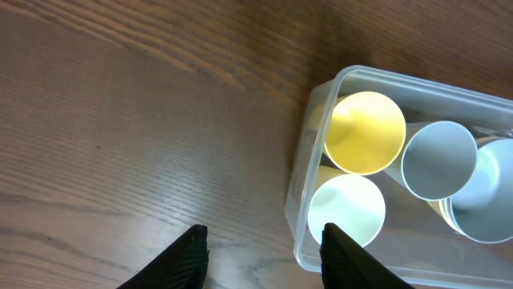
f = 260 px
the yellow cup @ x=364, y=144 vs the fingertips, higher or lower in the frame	higher
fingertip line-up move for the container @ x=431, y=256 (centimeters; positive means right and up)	+24.6, -23.1
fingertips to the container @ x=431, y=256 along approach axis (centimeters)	18.9
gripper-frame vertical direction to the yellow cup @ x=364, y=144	down
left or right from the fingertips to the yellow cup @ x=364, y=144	right
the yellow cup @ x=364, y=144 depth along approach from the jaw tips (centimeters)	18.0
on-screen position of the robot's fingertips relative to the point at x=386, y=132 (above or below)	below
